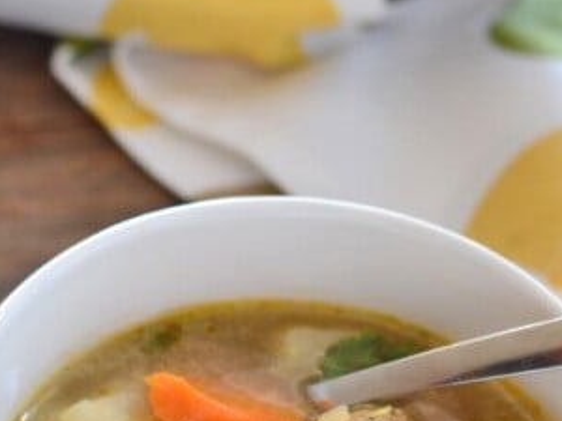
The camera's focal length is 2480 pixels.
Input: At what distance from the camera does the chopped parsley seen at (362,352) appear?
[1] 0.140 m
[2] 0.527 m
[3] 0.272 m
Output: [2]
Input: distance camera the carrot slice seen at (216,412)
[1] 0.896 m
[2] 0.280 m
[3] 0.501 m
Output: [3]
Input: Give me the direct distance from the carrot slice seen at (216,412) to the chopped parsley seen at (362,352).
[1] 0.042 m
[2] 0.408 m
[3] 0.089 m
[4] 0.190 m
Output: [1]
